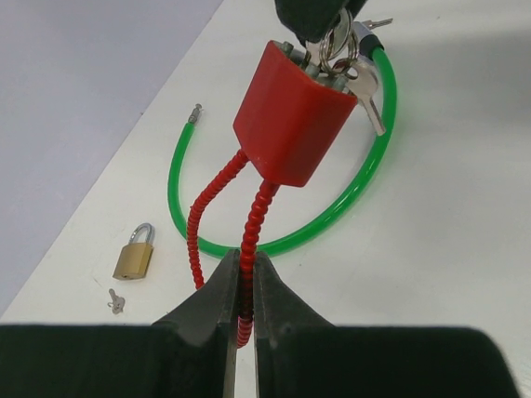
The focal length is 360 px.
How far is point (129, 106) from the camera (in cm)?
62.8
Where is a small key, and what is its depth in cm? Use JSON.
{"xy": [363, 86], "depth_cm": 9.7}
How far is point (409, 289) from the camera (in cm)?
23.9
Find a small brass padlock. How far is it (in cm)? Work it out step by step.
Position in the image: (132, 265)
Edges: (127, 279), (146, 223)
Span in the image = √((146 − 127)² + (279 − 223)²) = 59 px
Actual span ≈ 7.3 cm
Distance = focal length × actual span / span in the image = 360 × 7.3 / 59 = 44.5 cm
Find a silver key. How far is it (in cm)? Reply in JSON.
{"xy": [117, 304], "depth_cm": 41.4}
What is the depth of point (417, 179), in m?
0.274
